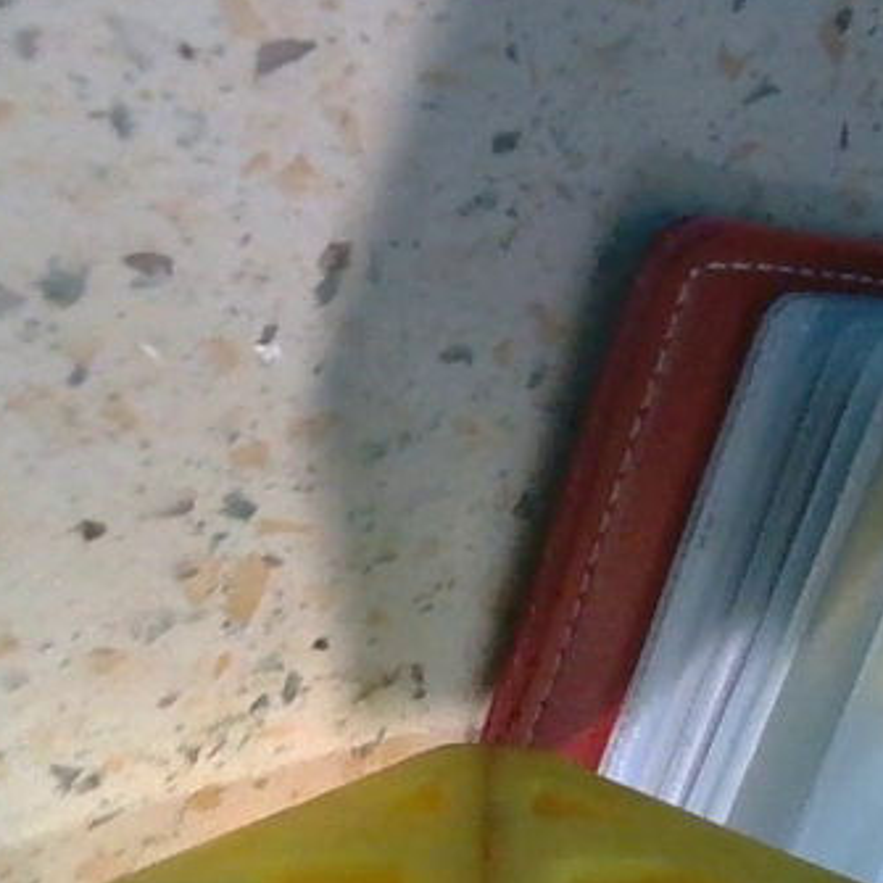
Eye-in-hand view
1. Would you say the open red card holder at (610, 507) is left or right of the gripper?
right
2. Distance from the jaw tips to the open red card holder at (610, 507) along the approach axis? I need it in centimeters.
0.9
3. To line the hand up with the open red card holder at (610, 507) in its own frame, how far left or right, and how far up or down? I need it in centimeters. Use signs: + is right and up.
1.1, 2.6
